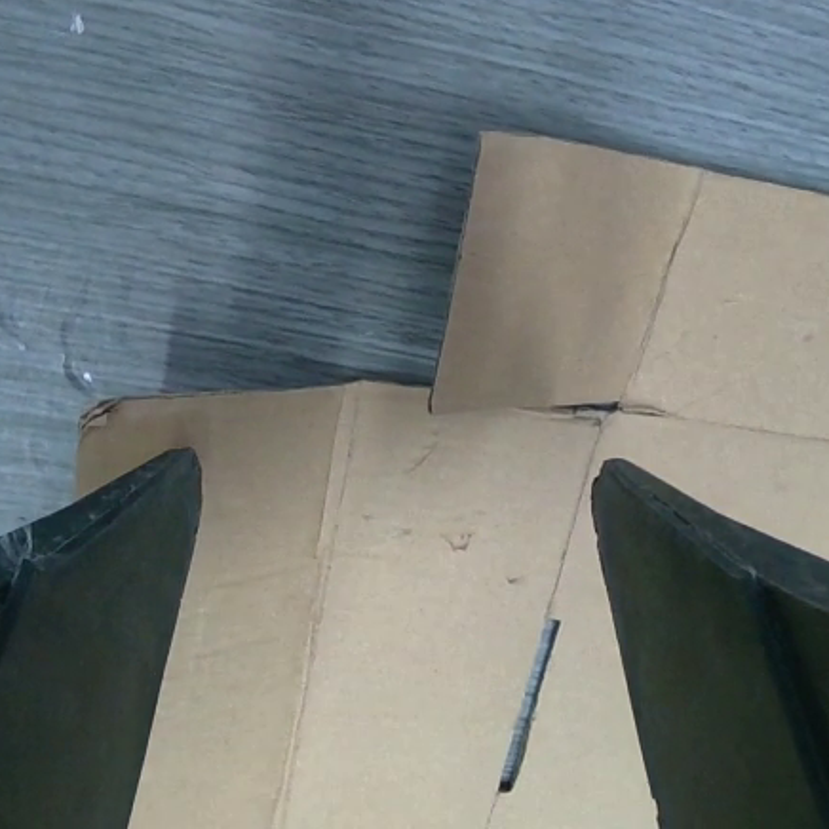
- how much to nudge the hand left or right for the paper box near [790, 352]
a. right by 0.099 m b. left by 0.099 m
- a
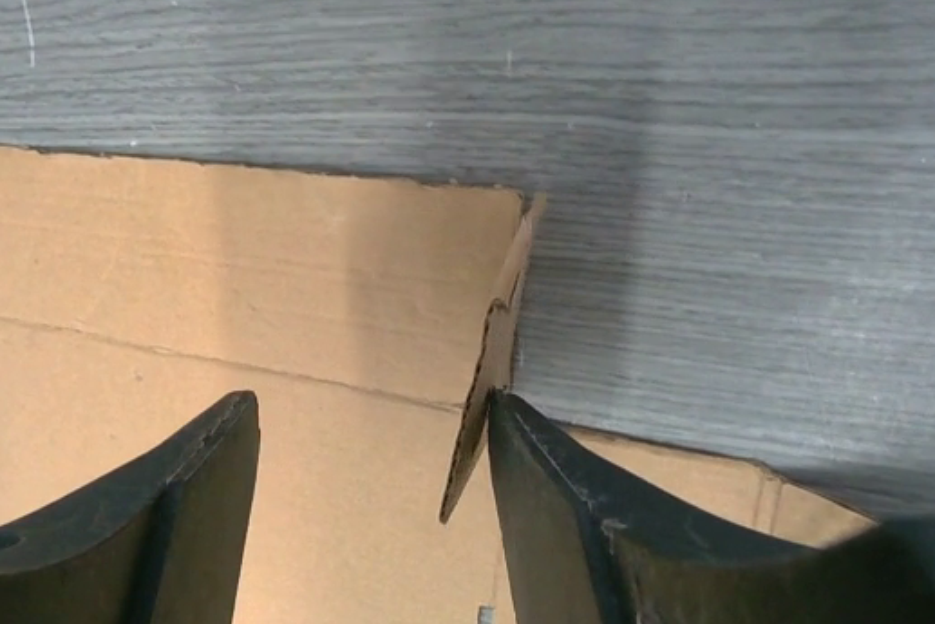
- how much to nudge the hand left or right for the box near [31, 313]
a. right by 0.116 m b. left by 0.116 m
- b
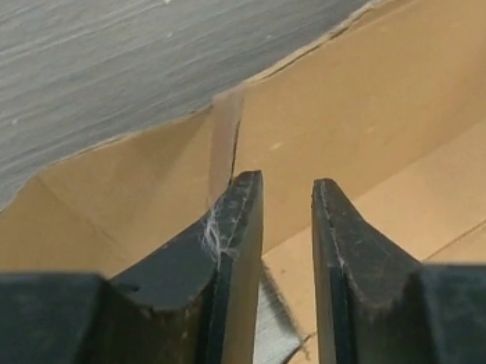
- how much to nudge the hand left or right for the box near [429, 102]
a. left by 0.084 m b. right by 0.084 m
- b
